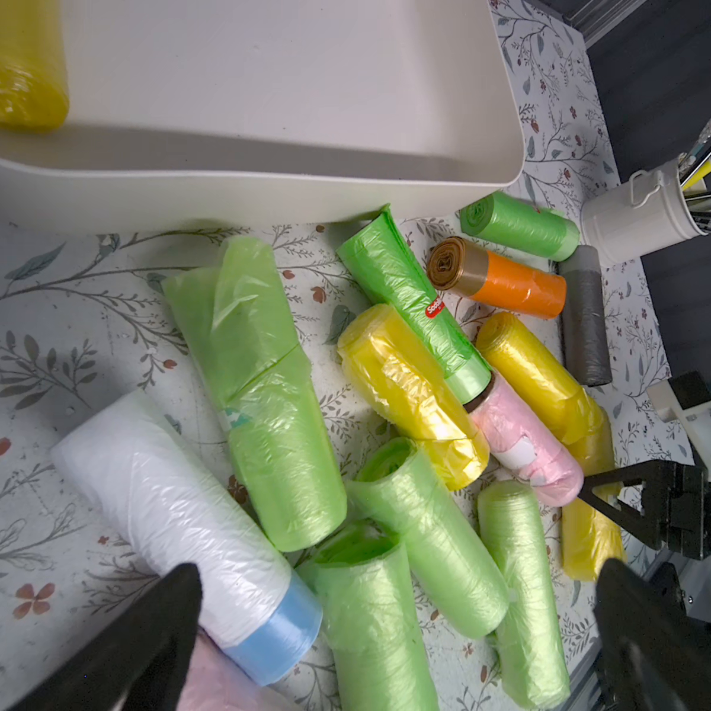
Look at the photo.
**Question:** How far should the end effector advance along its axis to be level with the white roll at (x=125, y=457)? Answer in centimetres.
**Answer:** 6.9 centimetres

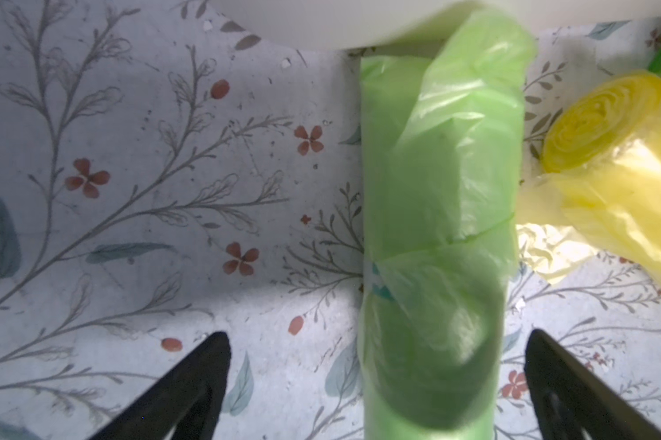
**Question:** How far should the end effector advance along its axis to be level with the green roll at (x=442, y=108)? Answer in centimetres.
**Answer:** 2.2 centimetres

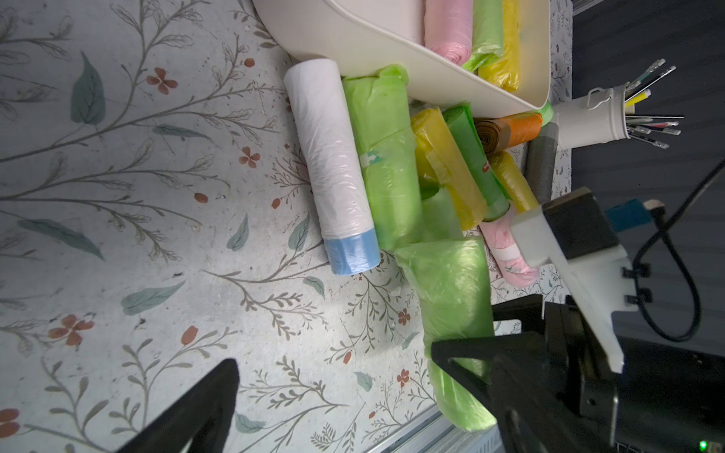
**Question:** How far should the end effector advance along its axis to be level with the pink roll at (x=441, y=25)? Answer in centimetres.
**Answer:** 26.3 centimetres

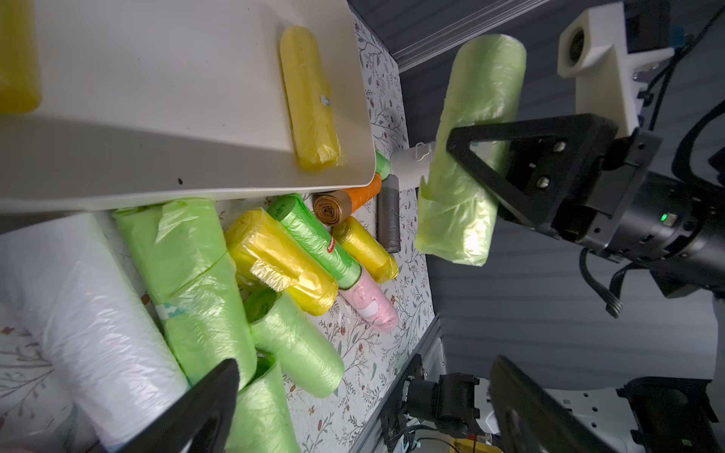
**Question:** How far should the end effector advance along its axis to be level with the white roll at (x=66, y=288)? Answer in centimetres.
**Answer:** 3.6 centimetres

